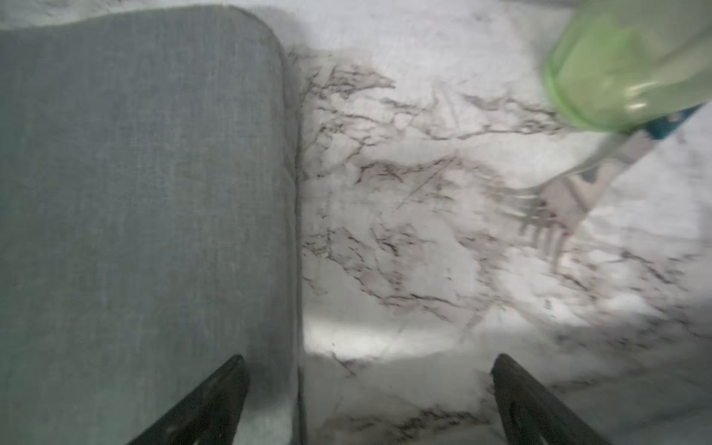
Where along the depth axis is the surface at (320, 411), counting from the camera? Use a full sentence.
The surface at (320, 411) is at a depth of 12.3 cm.
Can you estimate how far the surface at (490, 109) is from the fork near (539, 220)? Use a full sentence.
The fork near (539, 220) and the surface at (490, 109) sit about 6.3 cm from each other.
Which one is deeper in the image, the fork near (539, 220) or the surface at (212, 318)? Use a full sentence.
From the camera's viewpoint, the farther of the surface at (212, 318) and the fork near (539, 220) is the fork near (539, 220).
What's the depth to the green cup near (624, 69)? Use a full sentence.
The estimated depth of the green cup near (624, 69) from the camera is 12.2 cm.
Is the surface at (490, 109) at less than 20 cm from the camera?
Yes
